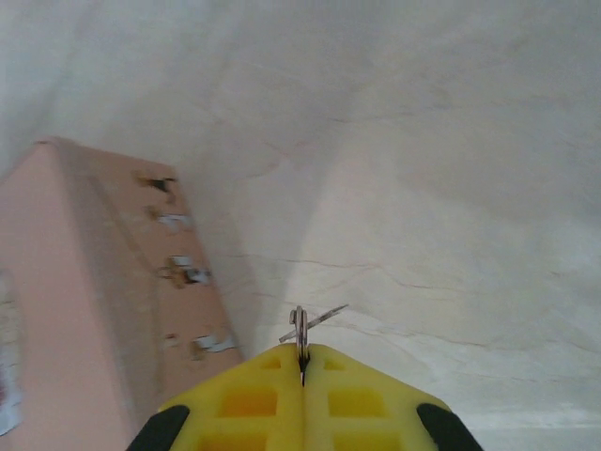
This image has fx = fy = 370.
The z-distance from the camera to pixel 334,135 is 8in.
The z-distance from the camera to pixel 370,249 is 8in.
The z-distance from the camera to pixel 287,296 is 9in.
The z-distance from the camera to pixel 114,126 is 12in.
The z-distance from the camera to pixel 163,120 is 11in.
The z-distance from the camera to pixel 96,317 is 7in.
